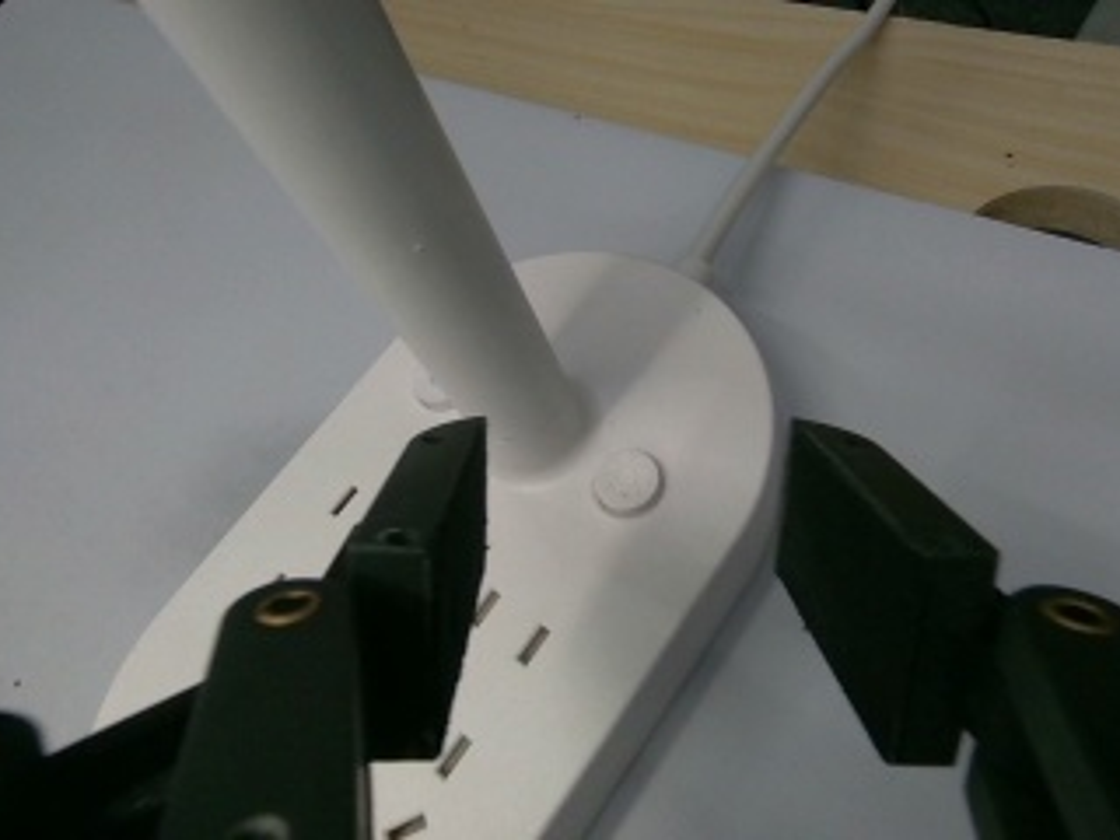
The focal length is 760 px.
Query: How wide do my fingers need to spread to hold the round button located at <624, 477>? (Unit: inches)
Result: 0.5
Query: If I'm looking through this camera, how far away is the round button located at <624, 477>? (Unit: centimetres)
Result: 15.0
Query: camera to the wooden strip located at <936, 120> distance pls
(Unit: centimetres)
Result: 23.8
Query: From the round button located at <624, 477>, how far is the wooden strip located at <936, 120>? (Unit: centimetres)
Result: 17.4
